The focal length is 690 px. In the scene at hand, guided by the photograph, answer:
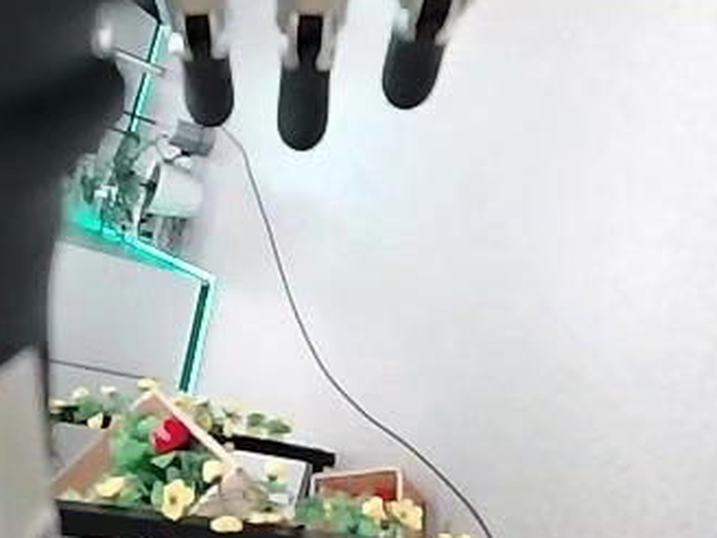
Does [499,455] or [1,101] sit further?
[499,455]

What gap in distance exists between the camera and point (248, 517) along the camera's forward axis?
75.1 centimetres

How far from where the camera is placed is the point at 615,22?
39.84 inches

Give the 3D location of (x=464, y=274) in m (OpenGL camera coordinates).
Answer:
(0.155, -0.008, -1.111)

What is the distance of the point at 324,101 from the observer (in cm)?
19.5

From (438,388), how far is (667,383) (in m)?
0.34

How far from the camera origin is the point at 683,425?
2.656 feet

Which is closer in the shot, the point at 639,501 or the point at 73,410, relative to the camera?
the point at 639,501

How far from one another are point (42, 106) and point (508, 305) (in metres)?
1.00

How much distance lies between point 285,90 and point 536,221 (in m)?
0.87

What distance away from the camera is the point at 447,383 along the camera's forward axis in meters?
1.08

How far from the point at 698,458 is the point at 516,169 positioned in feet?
1.51

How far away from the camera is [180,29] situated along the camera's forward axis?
6.46 inches

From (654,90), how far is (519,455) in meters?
0.48

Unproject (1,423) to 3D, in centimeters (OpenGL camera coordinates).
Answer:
(-3.7, -1.6, -6.6)

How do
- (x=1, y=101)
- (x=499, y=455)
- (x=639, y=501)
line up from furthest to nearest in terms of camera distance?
(x=499, y=455)
(x=639, y=501)
(x=1, y=101)

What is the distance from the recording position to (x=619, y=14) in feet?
3.31

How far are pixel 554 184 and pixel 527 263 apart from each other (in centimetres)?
11.1

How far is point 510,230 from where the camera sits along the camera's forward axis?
3.485 ft

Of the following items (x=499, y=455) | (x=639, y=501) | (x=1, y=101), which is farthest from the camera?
(x=499, y=455)

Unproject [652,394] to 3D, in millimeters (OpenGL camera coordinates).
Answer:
(312, -138, -841)

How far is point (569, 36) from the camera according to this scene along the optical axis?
1.07 meters

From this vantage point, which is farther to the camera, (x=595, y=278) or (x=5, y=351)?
(x=595, y=278)
